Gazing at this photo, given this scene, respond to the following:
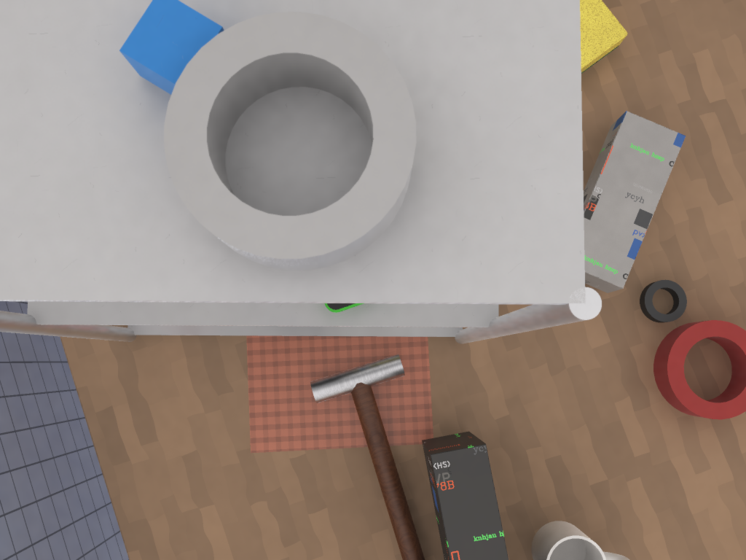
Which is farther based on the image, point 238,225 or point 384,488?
point 384,488

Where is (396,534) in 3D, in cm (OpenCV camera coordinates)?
(2.8, 29.6, 97.3)

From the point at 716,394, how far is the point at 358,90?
782mm

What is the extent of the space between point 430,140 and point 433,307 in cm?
30.2

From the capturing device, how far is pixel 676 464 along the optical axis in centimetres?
100.1

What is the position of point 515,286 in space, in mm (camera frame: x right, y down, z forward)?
(72, 4, 422)

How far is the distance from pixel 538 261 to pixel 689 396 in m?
0.622

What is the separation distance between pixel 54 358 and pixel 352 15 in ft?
3.899

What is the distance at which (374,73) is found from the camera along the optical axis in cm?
38.4

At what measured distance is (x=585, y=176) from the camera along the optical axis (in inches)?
40.73

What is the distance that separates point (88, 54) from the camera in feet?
1.425

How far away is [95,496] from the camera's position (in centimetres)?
142.8

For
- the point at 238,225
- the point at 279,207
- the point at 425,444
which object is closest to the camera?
the point at 238,225

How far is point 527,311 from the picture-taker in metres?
0.536

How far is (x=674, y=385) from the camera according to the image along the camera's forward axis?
0.962 metres

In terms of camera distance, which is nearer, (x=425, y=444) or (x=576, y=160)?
(x=576, y=160)

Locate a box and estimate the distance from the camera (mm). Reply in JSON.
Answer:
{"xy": [624, 196], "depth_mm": 966}

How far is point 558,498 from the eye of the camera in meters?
0.997
